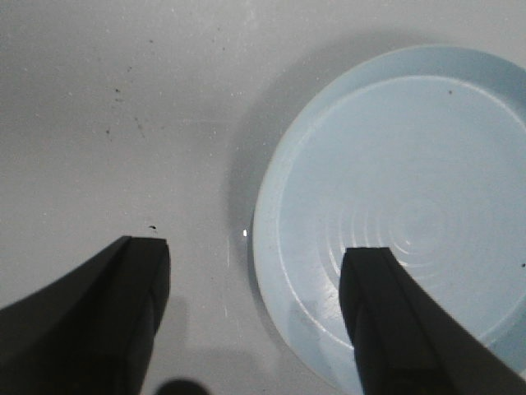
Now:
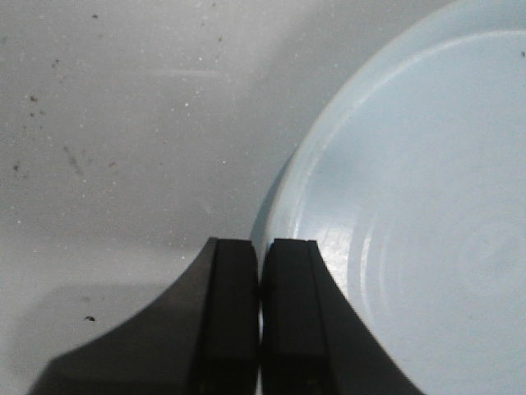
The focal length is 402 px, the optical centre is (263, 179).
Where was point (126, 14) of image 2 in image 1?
[168, 39]
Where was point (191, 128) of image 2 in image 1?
[208, 104]
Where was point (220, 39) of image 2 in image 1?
[223, 50]
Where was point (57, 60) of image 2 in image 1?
[129, 66]
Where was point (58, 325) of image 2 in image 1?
[133, 230]
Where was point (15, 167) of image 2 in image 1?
[107, 131]
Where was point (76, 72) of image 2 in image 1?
[140, 74]
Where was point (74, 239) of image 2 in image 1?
[141, 175]
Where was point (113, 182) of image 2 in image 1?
[163, 139]
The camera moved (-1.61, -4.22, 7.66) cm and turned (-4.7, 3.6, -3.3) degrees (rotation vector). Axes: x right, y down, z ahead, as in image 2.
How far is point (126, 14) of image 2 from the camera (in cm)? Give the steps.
In image 1: (168, 39)
Lens distortion: small
With the camera's turn undone = (168, 39) rotated by (4.7, -3.6, 3.3) degrees = (147, -8)
Shift in y = -8 − 14 = -22 px
Pixels from centre = -8 − 179 = -187 px
Depth = (focal length × move down − pixels from centre × move ahead) ÷ shift = (402 × (-4.22) − (-187) × 7.66) ÷ (-22) = (-1696.44 − (-1432.42)) ÷ (-22) = -264.02 ÷ (-22) = 12.0 cm
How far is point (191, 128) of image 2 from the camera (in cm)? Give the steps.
In image 1: (208, 104)
Lens distortion: small
With the camera's turn undone = (208, 104) rotated by (4.7, -3.6, 3.3) degrees = (186, 64)
Shift in y = 64 − 128 = -64 px
Pixels from centre = 64 − 179 = -115 px
Depth = (focal length × move down − pixels from centre × move ahead) ÷ shift = (402 × (-4.22) − (-115) × 7.66) ÷ (-64) = (-1696.44 − (-880.9)) ÷ (-64) = -815.54 ÷ (-64) = 12.7 cm
